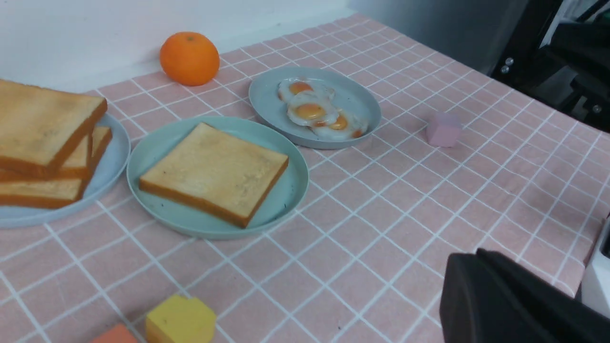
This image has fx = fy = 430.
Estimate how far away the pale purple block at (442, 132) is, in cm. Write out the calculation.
True size ≈ 4.7 cm
Opposite edges: (439, 146), (447, 113)
Size in the image = √((447 - 439)² + (146 - 113)²) = 34 px
Distance = focal length × true size / size in the image = 430 × 4.7 / 34 = 59.4 cm
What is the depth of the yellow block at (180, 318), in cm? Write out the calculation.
True size ≈ 4.8 cm
Opposite edges: (146, 318), (215, 318)
Size in the image = 215 - 146 = 69 px
Distance = focal length × true size / size in the image = 430 × 4.8 / 69 = 29.9 cm
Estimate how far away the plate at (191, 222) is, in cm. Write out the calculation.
True size ≈ 18.7 cm
Opposite edges: (127, 177), (308, 177)
Size in the image = 308 - 127 = 181 px
Distance = focal length × true size / size in the image = 430 × 18.7 / 181 = 44.4 cm
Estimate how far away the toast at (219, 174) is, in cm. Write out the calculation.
True size ≈ 11.4 cm
Opposite edges: (167, 154), (267, 193)
Size in the image = √((267 - 167)² + (193 - 154)²) = 107 px
Distance = focal length × true size / size in the image = 430 × 11.4 / 107 = 45.8 cm
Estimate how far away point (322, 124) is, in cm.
58.7
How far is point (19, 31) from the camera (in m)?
0.471
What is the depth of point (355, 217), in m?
0.472
